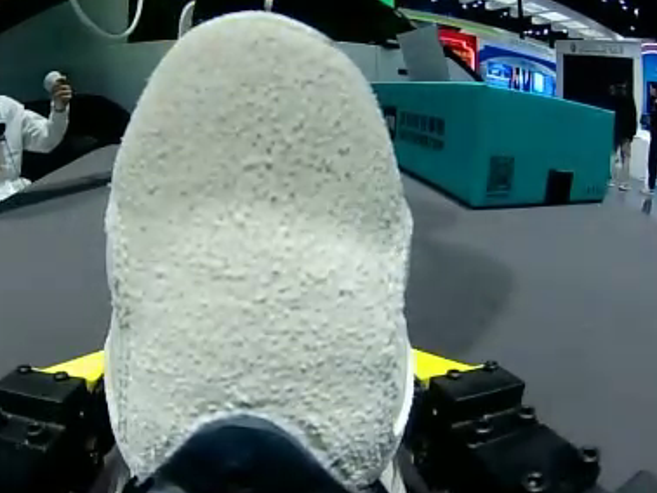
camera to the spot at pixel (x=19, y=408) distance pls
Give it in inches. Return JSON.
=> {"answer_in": 2.1}
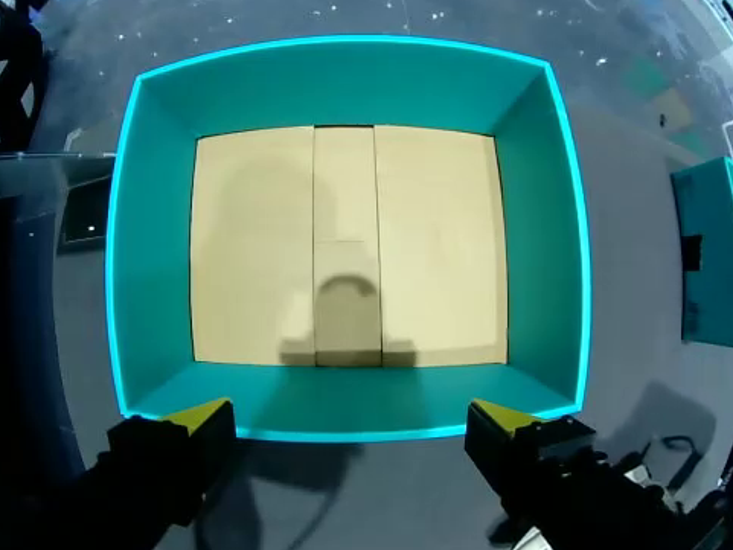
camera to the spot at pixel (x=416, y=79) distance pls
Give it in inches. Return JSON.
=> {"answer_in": 10.0}
